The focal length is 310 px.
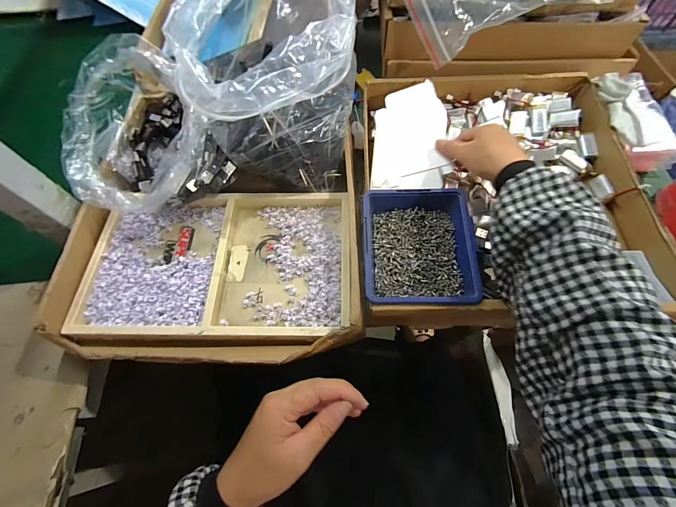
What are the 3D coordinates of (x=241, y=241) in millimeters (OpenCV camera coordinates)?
(-131, -16, 418)

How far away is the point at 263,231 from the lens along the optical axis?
0.423m

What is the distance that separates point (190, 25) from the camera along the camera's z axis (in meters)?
0.340

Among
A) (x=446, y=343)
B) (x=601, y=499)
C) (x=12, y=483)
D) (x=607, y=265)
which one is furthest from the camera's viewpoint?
(x=446, y=343)

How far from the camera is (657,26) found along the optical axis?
110.8 centimetres

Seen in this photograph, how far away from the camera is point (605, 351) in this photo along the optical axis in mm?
222

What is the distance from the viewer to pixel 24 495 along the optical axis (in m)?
0.308

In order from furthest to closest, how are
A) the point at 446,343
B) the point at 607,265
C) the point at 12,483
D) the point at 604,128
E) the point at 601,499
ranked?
the point at 446,343 > the point at 604,128 > the point at 12,483 > the point at 607,265 > the point at 601,499

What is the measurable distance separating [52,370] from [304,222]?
34.9cm

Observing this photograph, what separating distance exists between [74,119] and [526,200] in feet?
1.729

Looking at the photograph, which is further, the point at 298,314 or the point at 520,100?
the point at 520,100

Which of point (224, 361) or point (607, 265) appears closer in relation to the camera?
point (607, 265)

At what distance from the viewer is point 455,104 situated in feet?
1.627

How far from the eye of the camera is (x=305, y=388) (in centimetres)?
25.3

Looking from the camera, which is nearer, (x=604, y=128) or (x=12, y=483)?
(x=12, y=483)

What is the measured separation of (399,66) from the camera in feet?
1.654

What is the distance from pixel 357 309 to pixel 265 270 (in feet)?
0.457

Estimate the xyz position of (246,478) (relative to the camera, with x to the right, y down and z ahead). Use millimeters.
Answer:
(-69, 168, 231)

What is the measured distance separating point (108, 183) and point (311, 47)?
11.86 inches

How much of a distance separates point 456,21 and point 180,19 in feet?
1.118

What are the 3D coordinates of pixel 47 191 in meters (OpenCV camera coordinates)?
(-0.329, -0.070, 0.349)

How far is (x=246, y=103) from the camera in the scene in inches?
12.43

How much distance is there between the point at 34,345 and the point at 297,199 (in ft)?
1.214
